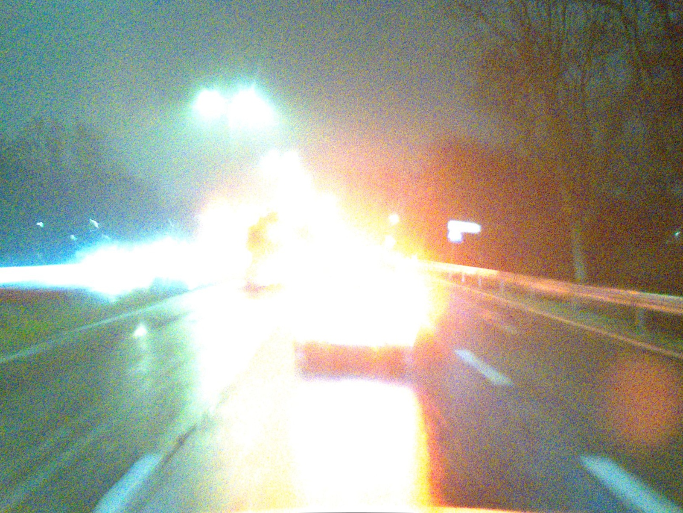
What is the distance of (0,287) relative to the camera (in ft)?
47.7

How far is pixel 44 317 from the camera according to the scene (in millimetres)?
14336

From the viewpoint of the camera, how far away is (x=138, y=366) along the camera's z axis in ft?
29.9

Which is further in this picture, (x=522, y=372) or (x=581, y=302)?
(x=581, y=302)

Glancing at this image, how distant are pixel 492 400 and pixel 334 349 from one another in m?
2.34

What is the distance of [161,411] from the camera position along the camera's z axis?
6729 millimetres

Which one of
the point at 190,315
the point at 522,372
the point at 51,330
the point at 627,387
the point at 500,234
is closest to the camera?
the point at 627,387

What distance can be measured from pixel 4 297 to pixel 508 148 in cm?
1506

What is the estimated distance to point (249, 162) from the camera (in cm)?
4262

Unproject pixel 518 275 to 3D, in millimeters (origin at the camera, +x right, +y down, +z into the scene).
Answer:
(7620, 767, 29485)

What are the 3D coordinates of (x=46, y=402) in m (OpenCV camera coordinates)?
(-2.94, 1.39, 6.93)

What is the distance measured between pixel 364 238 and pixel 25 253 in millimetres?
7214

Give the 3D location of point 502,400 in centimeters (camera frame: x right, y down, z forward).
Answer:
(172, 147, 734)

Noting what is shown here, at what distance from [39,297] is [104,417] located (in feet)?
29.4

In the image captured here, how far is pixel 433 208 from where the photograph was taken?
131 feet

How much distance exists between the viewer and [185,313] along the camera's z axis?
53.7 ft

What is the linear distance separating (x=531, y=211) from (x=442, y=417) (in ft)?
131

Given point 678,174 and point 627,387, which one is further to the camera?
point 678,174

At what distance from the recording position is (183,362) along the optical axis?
31.4 ft

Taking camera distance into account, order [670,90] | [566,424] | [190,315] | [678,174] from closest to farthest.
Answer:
[566,424], [190,315], [670,90], [678,174]

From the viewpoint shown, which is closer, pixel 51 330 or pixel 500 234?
pixel 51 330

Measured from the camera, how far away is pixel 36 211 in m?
12.8

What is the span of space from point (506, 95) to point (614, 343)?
981cm
